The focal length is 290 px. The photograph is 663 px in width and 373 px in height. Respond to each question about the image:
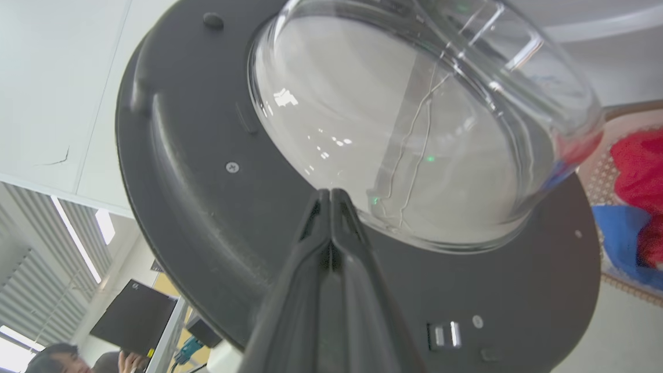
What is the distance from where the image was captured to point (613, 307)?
450 mm

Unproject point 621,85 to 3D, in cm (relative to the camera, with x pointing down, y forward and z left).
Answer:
(-14.7, 40.2, -42.2)

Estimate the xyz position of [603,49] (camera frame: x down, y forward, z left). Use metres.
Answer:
(-0.176, 0.355, -0.351)

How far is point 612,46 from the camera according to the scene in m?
0.343

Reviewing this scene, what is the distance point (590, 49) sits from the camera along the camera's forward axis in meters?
0.364

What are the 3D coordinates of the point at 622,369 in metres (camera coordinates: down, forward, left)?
(0.281, 0.419, -0.446)

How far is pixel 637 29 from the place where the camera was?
12.12 inches

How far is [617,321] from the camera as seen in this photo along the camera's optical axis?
44.1 centimetres

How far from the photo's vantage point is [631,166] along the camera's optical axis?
0.392 m

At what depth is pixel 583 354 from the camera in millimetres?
472

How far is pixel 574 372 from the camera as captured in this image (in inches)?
18.63

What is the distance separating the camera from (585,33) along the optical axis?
1.140 ft
